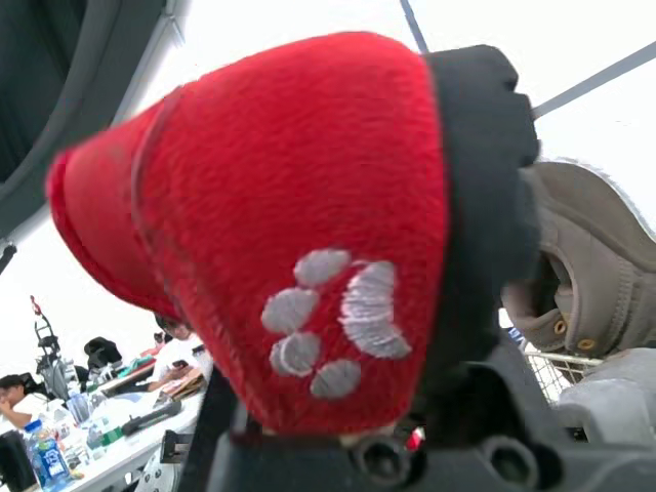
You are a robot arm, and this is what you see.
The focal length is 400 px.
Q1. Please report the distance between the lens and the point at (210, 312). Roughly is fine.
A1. About 6 centimeters.

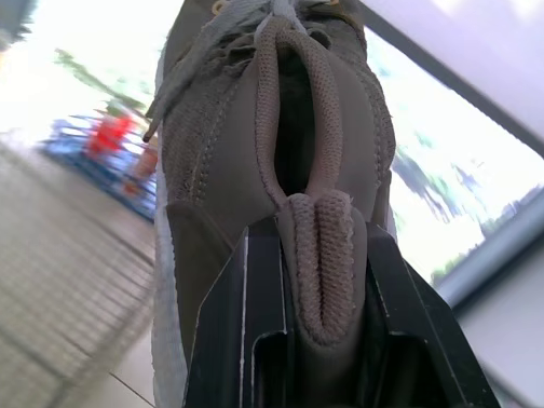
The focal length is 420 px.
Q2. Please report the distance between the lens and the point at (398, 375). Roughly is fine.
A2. About 6 centimeters.

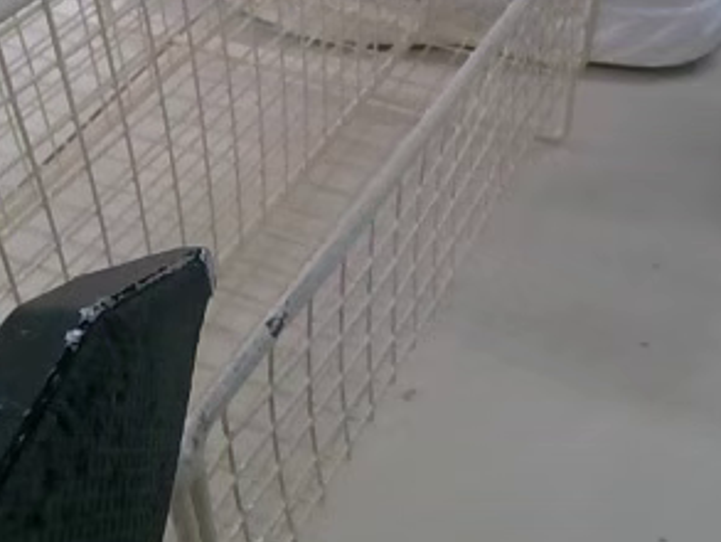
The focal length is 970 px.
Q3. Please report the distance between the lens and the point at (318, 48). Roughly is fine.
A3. About 39 centimeters.

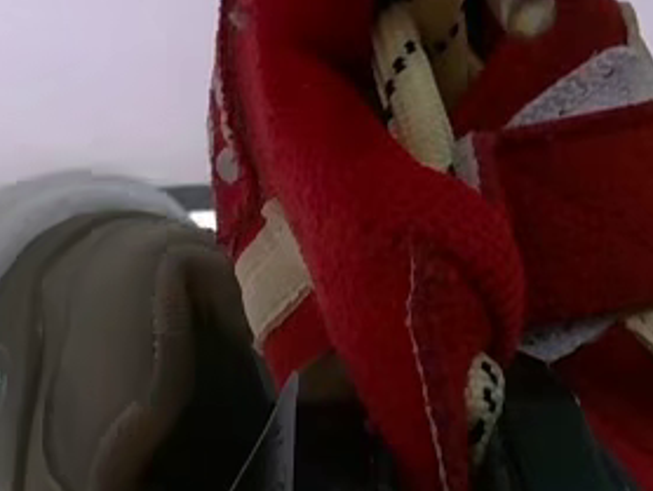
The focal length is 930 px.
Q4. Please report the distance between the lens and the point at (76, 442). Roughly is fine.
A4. About 16 centimeters.

